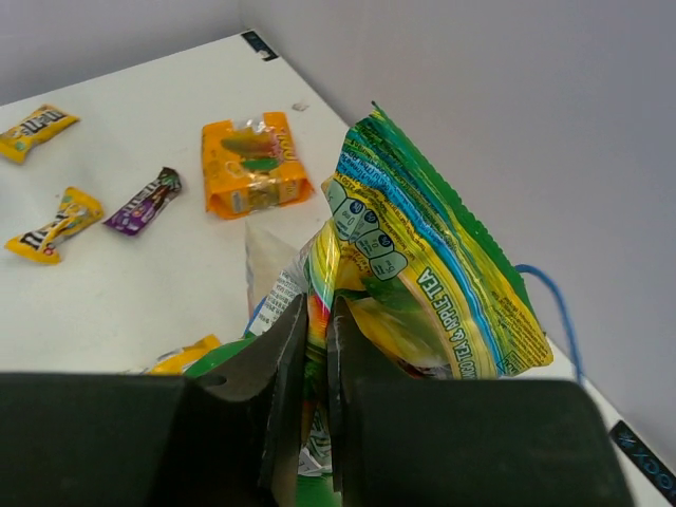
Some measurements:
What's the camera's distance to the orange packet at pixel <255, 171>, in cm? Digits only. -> 61.1
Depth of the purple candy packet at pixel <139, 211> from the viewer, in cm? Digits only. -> 61.6
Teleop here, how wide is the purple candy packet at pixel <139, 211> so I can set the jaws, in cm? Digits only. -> 4.3
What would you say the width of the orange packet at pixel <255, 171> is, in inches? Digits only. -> 5.4
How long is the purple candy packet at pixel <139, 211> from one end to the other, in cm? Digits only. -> 12.2
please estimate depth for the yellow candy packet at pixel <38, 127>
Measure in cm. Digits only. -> 68.0
